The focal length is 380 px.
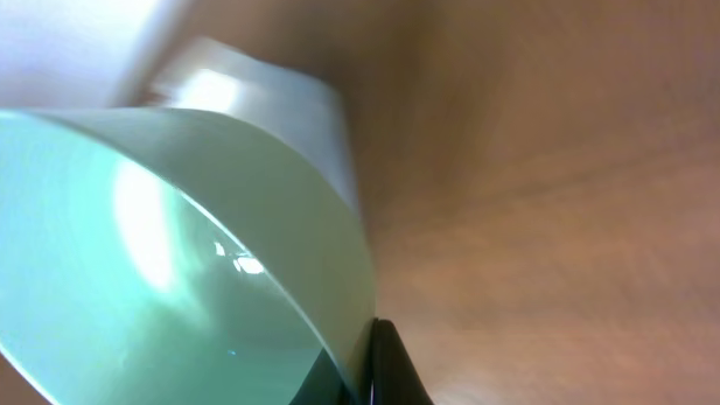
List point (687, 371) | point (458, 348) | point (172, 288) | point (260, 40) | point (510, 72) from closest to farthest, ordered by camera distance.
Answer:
point (172, 288) < point (687, 371) < point (510, 72) < point (458, 348) < point (260, 40)

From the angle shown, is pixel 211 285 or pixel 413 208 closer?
pixel 211 285

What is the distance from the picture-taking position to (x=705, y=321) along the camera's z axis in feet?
0.55

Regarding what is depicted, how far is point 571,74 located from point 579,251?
0.09 metres

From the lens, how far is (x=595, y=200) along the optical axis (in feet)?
0.63

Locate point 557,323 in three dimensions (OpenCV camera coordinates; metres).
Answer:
(0.109, 0.067, 0.209)

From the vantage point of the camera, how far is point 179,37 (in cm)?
50.3

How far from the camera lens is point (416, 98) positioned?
0.847ft

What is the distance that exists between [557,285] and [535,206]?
4.5 cm

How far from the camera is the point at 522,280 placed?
0.22 m

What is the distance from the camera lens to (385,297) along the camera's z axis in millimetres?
294

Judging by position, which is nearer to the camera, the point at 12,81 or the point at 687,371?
the point at 687,371

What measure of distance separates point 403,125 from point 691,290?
7.07 inches

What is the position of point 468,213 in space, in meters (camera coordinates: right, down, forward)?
(0.068, 0.007, 0.240)

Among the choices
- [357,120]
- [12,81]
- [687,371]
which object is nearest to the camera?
[687,371]

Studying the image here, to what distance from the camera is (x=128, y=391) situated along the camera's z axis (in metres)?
0.13

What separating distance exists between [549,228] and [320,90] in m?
0.21

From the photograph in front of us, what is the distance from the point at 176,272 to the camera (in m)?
0.14

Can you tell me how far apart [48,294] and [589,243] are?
23.2 cm

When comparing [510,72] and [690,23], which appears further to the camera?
[510,72]

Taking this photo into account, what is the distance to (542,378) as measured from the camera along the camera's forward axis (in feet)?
0.71

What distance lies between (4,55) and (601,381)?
2.741 feet

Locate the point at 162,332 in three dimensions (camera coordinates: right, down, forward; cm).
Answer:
(-7.2, 4.8, 13.7)
